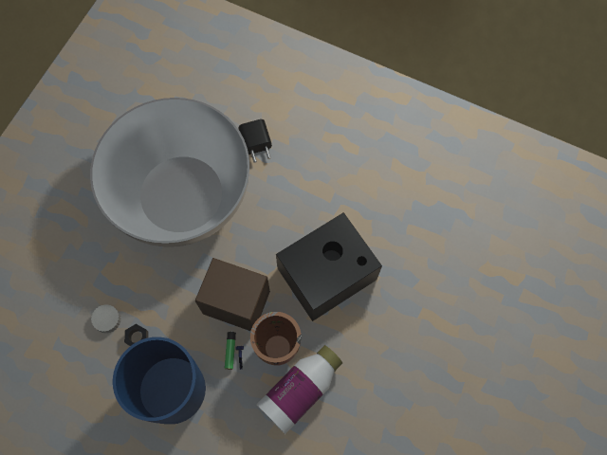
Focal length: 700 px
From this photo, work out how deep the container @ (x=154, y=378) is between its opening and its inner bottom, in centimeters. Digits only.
10.3

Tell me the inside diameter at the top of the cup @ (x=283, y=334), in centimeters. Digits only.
4.7

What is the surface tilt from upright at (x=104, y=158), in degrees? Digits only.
14

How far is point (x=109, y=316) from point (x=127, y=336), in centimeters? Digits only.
3.5

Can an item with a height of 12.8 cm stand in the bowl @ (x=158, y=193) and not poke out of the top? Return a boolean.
False

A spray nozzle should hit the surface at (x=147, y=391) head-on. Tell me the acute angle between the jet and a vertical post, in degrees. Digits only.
0

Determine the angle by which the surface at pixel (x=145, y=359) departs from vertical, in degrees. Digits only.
2

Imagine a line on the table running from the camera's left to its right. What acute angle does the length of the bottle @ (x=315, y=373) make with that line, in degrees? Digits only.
46

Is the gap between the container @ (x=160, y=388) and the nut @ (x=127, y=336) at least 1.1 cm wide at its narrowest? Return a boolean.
True

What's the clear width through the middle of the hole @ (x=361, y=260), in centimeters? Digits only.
1.2

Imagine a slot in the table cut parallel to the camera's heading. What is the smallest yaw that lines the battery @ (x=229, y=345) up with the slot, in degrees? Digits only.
2

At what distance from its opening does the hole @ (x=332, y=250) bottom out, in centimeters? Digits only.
3.6

